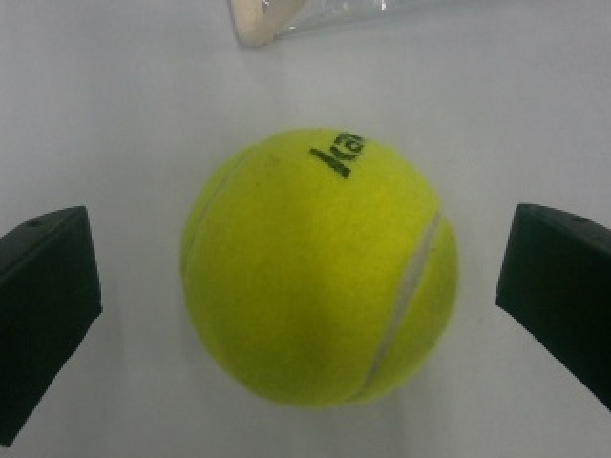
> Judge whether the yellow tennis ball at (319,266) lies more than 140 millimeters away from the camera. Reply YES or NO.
NO
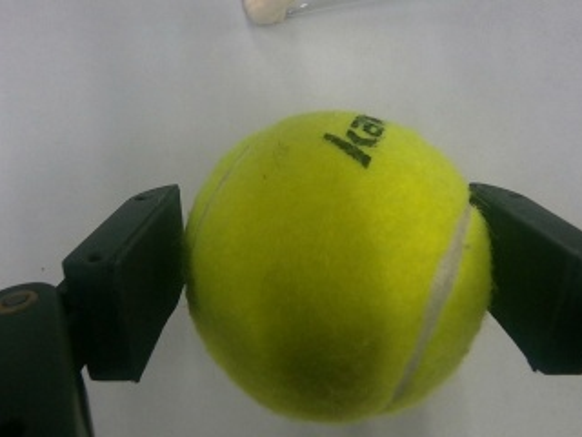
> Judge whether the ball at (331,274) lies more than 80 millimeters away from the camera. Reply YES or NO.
NO
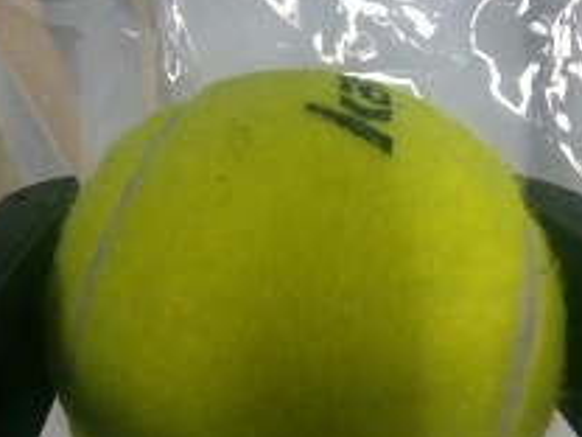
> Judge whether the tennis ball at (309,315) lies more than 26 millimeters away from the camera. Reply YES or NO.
YES
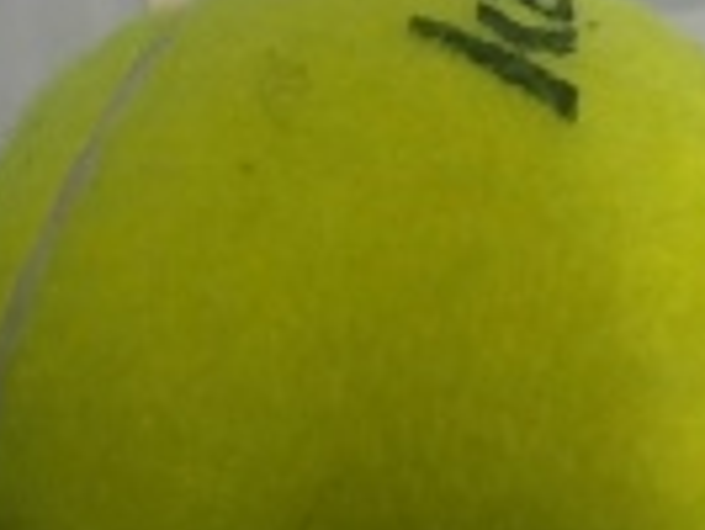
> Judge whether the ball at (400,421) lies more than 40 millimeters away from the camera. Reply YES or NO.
YES
